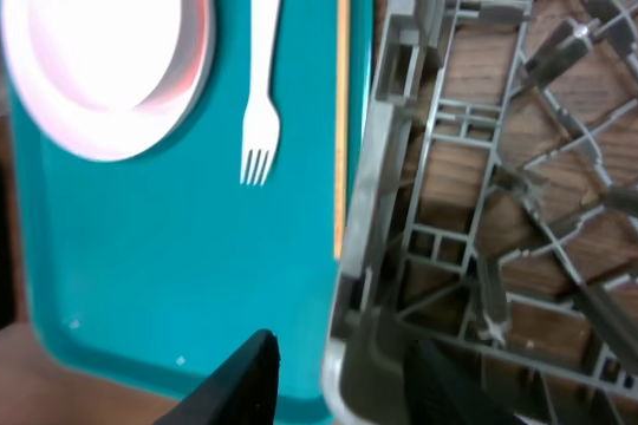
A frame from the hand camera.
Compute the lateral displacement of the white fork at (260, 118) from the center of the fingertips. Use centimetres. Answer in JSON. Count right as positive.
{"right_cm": -5.3}

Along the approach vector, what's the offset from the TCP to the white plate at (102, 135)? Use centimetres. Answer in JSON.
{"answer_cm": 22.0}

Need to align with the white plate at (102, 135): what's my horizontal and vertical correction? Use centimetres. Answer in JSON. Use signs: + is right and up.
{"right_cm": -18.5, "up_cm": 0.2}

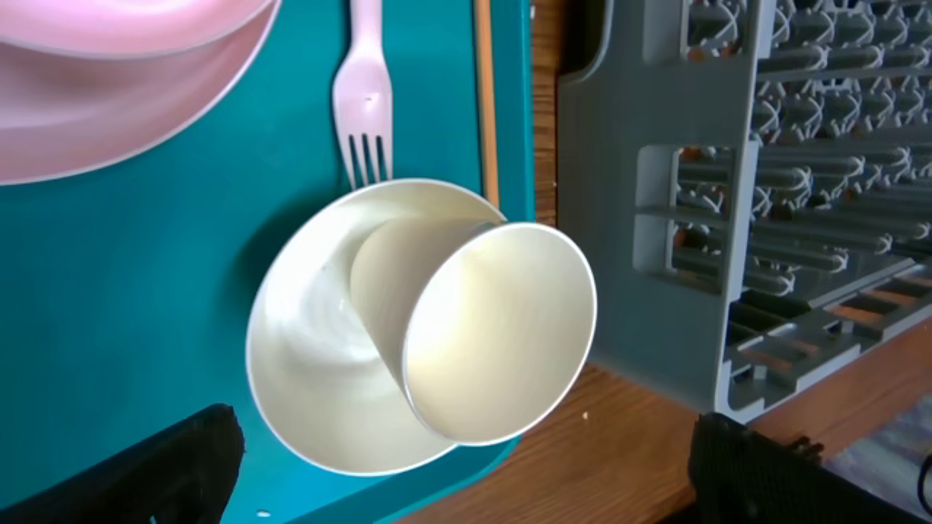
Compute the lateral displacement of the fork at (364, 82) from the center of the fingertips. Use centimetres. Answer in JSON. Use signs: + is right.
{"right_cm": -4.1}

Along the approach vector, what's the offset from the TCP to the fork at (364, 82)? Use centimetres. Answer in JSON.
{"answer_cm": 13.3}

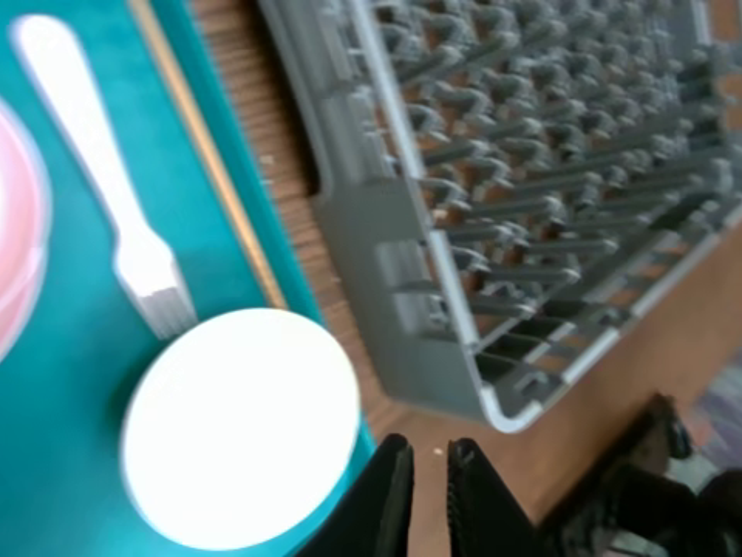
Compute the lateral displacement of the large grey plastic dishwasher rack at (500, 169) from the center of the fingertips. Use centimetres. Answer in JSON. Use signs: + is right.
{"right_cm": 5.2}

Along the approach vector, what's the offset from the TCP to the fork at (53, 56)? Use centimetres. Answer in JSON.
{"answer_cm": 18.0}

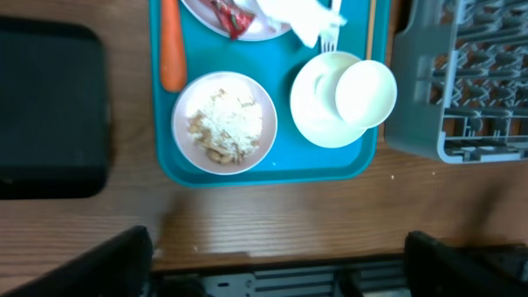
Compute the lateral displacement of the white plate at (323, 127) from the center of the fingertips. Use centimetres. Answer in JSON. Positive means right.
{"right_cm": 6.1}

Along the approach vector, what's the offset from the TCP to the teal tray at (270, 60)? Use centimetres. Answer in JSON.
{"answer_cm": 31.0}

